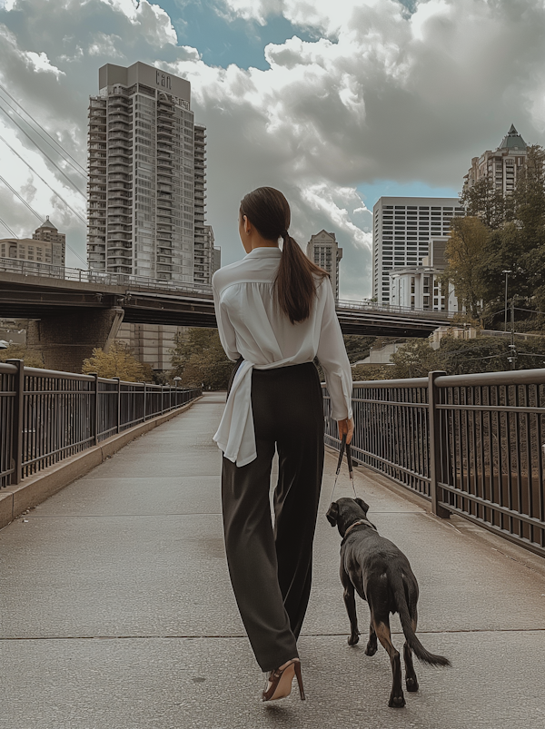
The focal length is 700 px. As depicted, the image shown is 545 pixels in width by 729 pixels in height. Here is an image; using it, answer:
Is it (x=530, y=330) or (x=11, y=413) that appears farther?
(x=530, y=330)

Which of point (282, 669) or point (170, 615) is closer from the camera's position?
point (282, 669)

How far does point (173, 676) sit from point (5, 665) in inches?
29.6

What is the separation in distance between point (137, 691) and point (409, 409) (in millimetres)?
5183

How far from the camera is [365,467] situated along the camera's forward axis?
9.89 m

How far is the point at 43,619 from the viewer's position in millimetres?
3641

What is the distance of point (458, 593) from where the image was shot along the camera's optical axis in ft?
13.5

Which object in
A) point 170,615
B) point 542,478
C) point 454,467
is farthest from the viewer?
point 454,467

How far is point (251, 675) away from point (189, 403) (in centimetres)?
4157

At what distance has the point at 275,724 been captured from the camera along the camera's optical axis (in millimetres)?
2479

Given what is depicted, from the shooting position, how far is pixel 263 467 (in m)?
2.74

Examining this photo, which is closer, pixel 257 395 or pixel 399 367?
pixel 257 395

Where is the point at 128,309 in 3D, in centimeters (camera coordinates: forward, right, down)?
(6306, -1301, -501)

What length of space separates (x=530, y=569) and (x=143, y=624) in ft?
8.53

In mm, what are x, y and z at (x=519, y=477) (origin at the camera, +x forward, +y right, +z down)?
(4656, 1646, 758)

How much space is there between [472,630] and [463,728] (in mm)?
1094

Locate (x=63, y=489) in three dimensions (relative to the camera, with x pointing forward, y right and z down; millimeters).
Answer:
(7980, -2395, 1434)

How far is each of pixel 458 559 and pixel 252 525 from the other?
2.72 meters

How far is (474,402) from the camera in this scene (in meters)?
5.51

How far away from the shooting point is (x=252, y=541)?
8.75ft

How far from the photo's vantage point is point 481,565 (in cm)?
475

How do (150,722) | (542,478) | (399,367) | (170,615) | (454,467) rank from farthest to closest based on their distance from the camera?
1. (399,367)
2. (454,467)
3. (542,478)
4. (170,615)
5. (150,722)

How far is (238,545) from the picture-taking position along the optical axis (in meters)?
2.68
